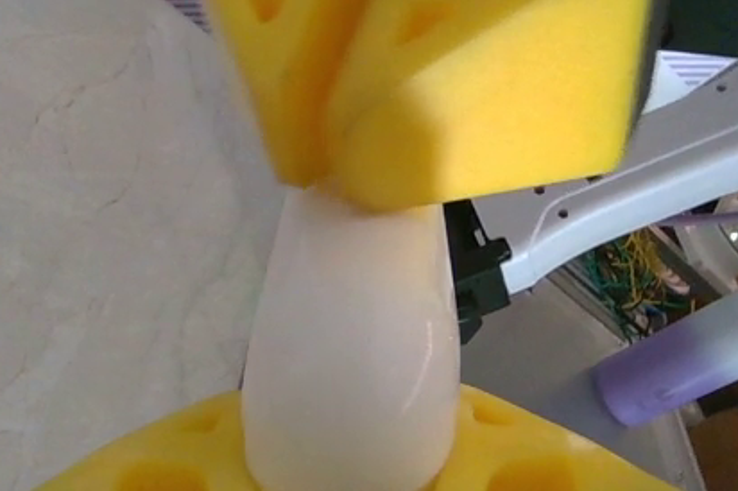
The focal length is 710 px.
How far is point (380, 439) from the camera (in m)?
0.062
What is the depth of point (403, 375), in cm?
6.4
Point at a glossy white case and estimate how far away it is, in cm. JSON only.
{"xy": [355, 353], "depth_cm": 6.3}
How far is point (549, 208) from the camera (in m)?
0.375
